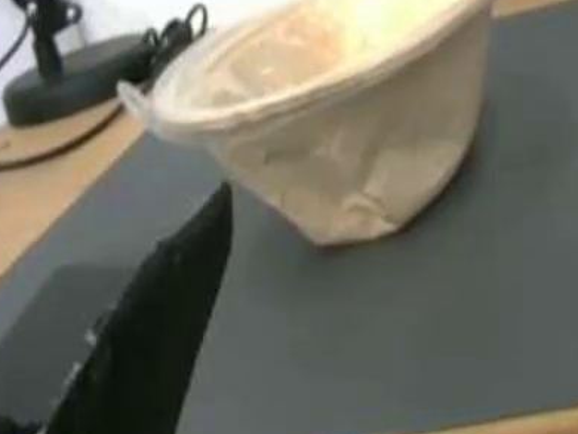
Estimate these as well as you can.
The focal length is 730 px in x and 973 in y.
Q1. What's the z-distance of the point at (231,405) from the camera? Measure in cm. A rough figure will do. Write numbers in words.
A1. Twenty-seven centimetres.

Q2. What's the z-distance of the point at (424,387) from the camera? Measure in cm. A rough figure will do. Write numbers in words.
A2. Twenty-four centimetres.

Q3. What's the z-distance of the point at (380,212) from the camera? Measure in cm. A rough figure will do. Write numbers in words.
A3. Thirty-one centimetres.

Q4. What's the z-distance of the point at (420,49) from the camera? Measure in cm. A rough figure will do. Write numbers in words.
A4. Twenty-six centimetres.

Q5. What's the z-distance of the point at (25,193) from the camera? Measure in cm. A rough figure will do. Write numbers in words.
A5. Fifty-five centimetres.

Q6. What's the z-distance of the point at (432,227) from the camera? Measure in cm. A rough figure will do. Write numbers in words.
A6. Thirty-one centimetres.

